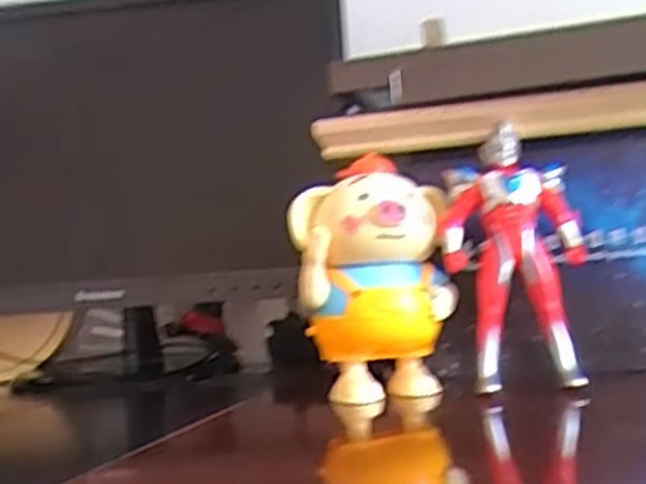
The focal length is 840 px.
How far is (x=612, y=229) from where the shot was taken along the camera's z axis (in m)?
0.582

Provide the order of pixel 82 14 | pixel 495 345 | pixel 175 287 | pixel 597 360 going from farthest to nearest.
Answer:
pixel 82 14, pixel 175 287, pixel 597 360, pixel 495 345

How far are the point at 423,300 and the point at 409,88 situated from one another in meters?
0.154

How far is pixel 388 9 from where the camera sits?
3.125 ft

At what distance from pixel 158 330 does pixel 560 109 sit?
483mm

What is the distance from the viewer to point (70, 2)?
815mm

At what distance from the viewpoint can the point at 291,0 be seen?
817 millimetres

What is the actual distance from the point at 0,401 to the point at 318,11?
53.4 cm

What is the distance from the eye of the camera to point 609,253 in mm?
584

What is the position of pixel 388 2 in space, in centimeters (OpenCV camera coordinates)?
(7.3, -26.7, 93.4)

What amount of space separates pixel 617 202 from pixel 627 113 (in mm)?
65

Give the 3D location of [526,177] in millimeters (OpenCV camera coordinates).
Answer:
(131, -42, 538)

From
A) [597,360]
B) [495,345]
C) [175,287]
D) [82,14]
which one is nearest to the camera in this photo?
[495,345]

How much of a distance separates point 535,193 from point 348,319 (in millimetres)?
146

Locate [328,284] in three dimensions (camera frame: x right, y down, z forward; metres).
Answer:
(0.004, 0.027, 0.536)

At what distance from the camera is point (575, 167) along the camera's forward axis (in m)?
0.580

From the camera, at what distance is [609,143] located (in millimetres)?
579

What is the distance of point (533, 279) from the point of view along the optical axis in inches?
20.78

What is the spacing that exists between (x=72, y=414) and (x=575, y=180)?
1.652 feet

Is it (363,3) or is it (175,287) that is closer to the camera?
(175,287)

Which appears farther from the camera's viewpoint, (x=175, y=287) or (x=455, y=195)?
(x=175, y=287)

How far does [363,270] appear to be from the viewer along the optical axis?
535 millimetres

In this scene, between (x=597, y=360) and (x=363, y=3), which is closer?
(x=597, y=360)
